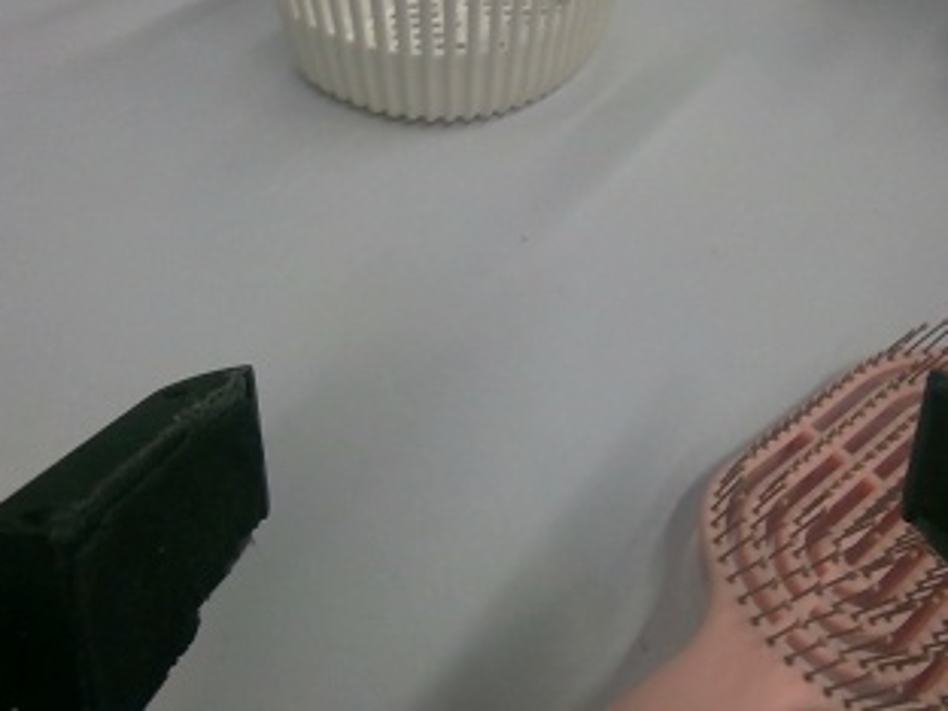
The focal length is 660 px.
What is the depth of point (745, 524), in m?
0.172
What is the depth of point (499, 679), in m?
0.154
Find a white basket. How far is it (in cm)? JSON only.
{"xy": [432, 50], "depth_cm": 22.9}
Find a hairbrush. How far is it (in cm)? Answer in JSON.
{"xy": [849, 627], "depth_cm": 15.4}
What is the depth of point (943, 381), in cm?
8.4
